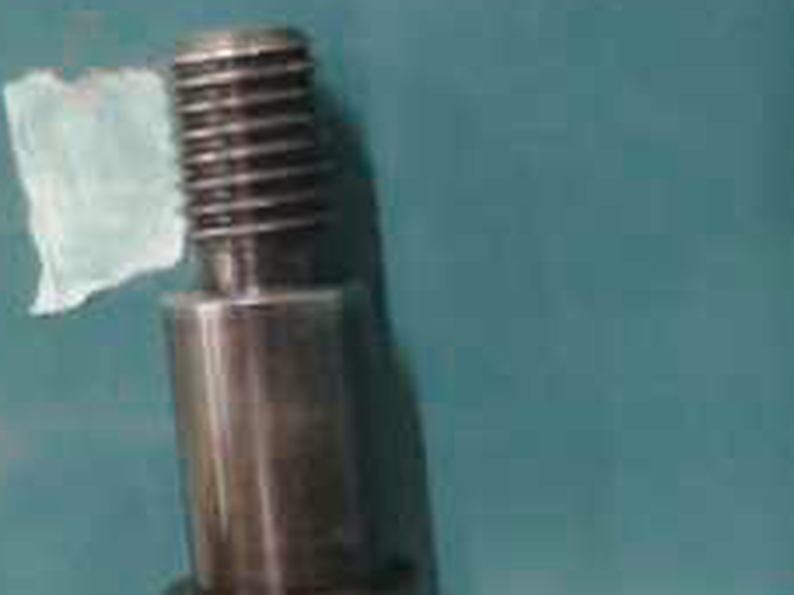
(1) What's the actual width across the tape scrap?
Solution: 1.2 cm
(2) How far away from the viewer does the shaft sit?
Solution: 16.6 cm
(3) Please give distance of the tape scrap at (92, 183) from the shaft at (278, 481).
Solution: 2.8 cm
